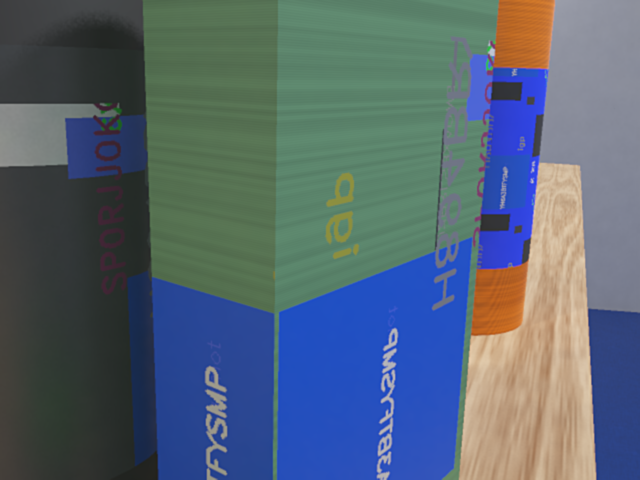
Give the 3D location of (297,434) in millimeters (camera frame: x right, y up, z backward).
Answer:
(-5, -42, -151)

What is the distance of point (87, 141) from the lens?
6.36 inches

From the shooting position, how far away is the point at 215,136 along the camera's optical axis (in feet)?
0.455

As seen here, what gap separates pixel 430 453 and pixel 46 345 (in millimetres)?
114

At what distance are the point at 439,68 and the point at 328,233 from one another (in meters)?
0.057

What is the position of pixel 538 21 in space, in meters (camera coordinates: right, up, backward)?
(0.115, 0.115, -0.366)

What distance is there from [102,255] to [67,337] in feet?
0.070

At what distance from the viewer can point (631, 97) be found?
3.021m

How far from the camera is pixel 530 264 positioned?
0.553m

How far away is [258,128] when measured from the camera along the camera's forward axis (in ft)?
0.431

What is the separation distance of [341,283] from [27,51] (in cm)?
8.5

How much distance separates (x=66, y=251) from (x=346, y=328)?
6.8cm

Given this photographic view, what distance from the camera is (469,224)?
0.203 meters

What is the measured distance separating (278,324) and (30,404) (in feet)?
0.237

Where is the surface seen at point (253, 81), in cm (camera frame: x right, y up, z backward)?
(-1.2, 3.0, -13.0)

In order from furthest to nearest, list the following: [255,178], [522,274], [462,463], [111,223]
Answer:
[522,274], [462,463], [111,223], [255,178]

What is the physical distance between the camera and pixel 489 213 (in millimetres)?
383

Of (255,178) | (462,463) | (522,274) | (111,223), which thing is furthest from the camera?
(522,274)

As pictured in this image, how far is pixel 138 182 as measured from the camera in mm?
176

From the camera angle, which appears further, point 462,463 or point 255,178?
point 462,463

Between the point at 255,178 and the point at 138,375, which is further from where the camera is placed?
the point at 138,375

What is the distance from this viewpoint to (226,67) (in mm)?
134

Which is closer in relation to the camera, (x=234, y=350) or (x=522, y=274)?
(x=234, y=350)
